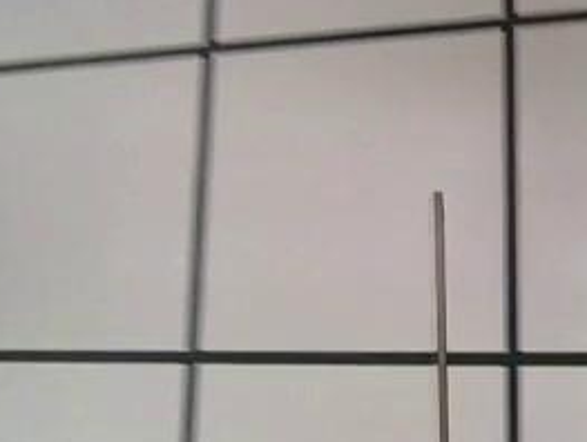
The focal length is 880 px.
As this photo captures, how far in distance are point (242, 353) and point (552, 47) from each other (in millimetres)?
131

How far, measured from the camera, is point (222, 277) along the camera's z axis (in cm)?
28.1

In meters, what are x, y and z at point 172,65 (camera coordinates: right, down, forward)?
(-0.039, -0.052, 0.302)

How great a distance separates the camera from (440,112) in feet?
0.860

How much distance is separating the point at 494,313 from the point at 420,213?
0.037 meters

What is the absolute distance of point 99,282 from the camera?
0.298m

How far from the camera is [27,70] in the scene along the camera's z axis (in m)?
0.327

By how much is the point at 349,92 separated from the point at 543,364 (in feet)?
0.335

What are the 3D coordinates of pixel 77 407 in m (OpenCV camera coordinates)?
(-0.068, 0.059, 0.294)

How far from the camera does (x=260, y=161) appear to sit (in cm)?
28.3

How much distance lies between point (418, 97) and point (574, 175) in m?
0.054

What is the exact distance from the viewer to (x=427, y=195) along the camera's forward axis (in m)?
0.260

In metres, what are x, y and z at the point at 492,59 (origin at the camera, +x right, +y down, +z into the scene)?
(0.060, -0.049, 0.259)

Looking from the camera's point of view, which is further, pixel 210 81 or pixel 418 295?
pixel 210 81

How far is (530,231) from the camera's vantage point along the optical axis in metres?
0.246

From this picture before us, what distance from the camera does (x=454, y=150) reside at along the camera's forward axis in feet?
0.849

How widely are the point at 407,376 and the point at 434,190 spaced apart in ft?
0.180

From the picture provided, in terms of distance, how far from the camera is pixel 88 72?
0.314 m

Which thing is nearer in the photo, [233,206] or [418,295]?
[418,295]

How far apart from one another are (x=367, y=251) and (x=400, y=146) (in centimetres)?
3.3
